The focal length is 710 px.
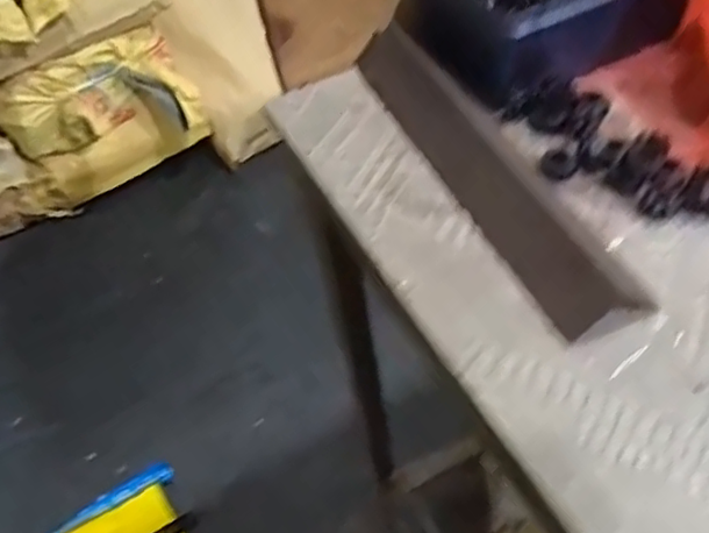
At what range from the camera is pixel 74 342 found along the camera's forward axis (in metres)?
1.538

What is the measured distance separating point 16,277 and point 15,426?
1.105 feet

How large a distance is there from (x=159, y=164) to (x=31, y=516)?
807 millimetres

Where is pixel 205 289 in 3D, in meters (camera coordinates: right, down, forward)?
(-0.331, 0.050, 1.571)

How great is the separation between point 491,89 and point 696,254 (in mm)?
151

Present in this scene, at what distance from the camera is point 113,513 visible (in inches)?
44.94

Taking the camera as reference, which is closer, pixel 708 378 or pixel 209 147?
pixel 708 378

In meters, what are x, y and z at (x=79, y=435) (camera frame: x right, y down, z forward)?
(-0.576, 0.354, 1.485)

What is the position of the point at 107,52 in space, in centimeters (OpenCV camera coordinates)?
(-52.7, -45.5, 151.4)

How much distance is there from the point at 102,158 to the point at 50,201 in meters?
0.157

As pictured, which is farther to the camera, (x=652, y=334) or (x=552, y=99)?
(x=552, y=99)

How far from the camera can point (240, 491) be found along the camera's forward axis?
1150 mm

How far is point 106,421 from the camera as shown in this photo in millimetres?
1470

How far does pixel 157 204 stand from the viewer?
1664 millimetres

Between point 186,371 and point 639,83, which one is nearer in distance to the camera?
point 639,83

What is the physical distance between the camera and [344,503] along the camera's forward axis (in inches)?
44.44

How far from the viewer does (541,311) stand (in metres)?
0.339

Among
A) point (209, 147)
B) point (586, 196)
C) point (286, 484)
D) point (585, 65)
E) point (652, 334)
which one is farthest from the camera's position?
point (209, 147)

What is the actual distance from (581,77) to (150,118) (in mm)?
1327

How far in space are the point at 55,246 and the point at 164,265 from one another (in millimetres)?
262

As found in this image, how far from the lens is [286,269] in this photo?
1.536 meters

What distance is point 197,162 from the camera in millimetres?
1695

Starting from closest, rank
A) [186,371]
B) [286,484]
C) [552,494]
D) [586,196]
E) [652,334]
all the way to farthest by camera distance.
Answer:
[552,494]
[652,334]
[586,196]
[286,484]
[186,371]
